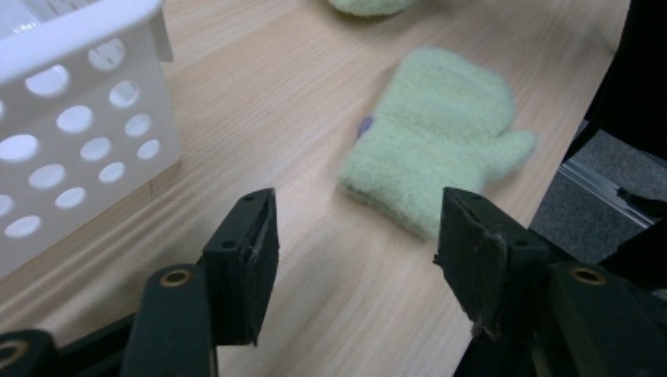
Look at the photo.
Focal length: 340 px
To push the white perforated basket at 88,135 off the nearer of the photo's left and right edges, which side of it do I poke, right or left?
Right.
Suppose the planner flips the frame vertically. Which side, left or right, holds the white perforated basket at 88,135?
Left.
